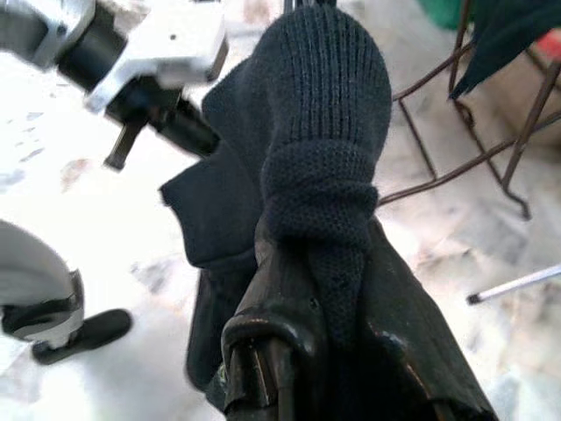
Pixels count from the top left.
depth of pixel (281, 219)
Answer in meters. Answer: 0.065 m
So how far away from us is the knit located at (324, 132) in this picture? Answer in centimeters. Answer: 6.7 cm
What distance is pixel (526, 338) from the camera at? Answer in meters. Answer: 0.938 m
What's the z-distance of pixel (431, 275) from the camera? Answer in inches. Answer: 38.7 in
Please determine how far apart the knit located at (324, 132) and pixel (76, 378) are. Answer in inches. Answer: 33.8 in
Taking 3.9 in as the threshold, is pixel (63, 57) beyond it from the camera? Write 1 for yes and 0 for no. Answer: 1
